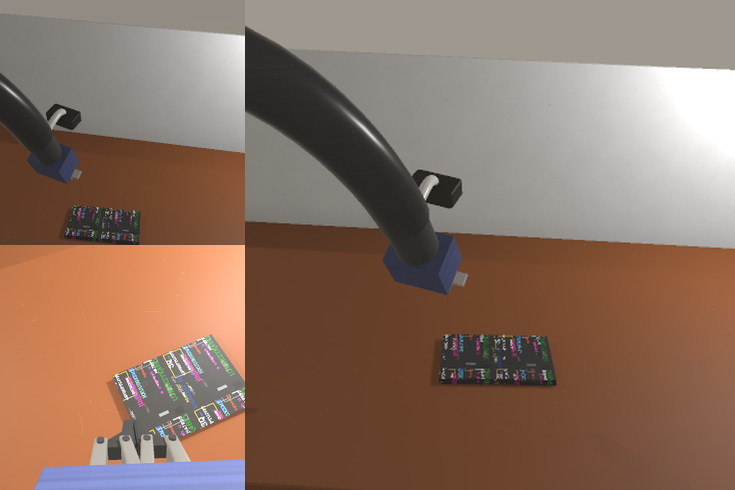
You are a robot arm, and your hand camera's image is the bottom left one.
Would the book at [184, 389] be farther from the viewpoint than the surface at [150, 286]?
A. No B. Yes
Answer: A
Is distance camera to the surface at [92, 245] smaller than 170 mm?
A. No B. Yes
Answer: A
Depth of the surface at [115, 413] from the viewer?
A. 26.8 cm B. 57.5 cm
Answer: A
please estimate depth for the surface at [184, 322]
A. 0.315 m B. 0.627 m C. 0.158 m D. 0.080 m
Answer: A
